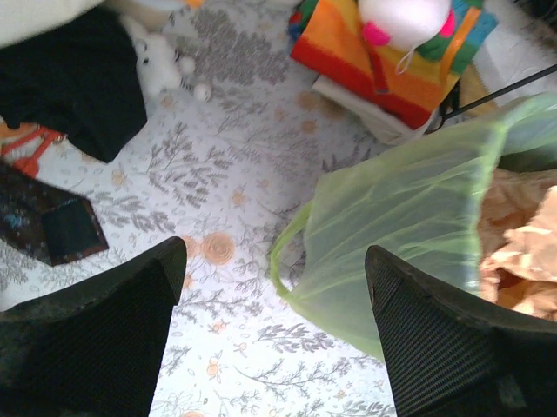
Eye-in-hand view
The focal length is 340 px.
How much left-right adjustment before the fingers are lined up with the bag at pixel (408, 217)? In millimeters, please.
right 87 mm

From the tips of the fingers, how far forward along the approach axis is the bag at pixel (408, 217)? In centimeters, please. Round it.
around 6 cm

